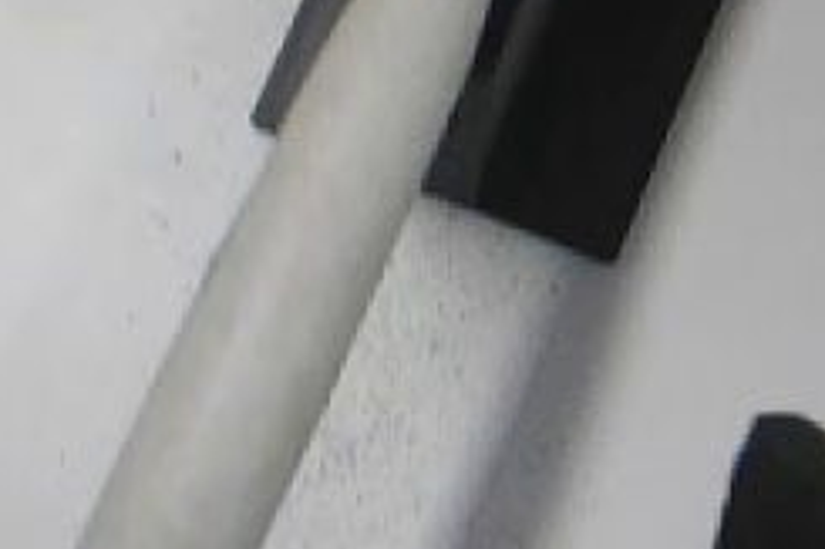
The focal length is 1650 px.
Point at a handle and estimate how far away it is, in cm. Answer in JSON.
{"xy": [247, 378], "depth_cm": 18.0}
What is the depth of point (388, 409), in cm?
32.7
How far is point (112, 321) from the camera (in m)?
0.334
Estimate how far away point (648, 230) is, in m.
0.328
